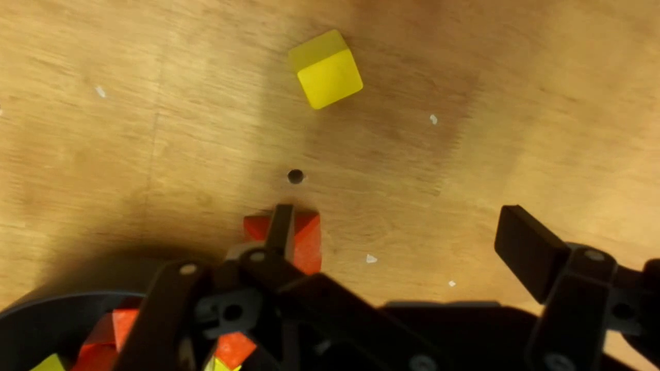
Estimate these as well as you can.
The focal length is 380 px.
**Question:** How far into the scene is pixel (33, 130), counting from the camera? Reply in plain English.
**Answer:** The depth is 19.8 centimetres.

**Question:** Is it pixel (360, 266) or pixel (221, 91) that's closer to the camera? Reply in plain English.
**Answer:** Going with pixel (221, 91).

**Question:** How far is pixel (267, 142) from pixel (360, 266)? Reply in plain English.
**Answer:** About 10.2 centimetres, straight-line.

**Question:** From this vantage point, how far off is pixel (267, 142)? Reply in plain English.
**Answer:** Its depth is about 21.2 centimetres.

